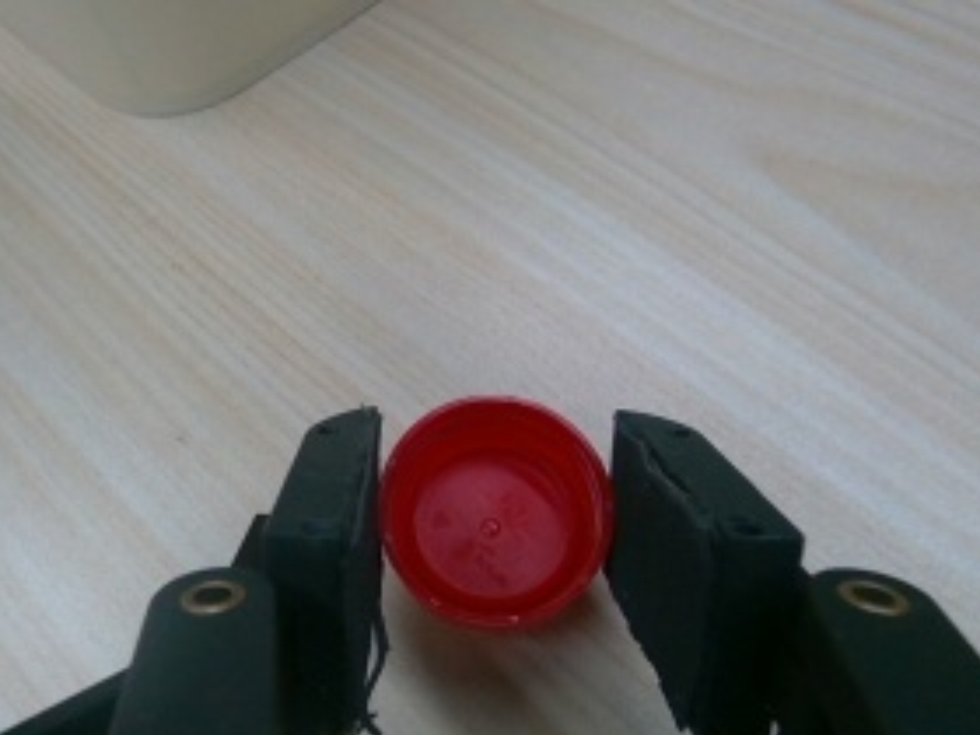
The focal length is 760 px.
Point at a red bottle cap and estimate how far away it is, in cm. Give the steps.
Pixel: (495, 498)
Opposite edges: (497, 400), (497, 628)
Size in pixels = 628 − 400 = 228 px
Actual size ≈ 2.7 cm
Distance = focal length × actual size / size in pixels = 760 × 2.7 / 228 = 9.0 cm
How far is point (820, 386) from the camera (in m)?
0.13
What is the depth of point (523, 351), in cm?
13.7
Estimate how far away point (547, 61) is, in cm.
17.0
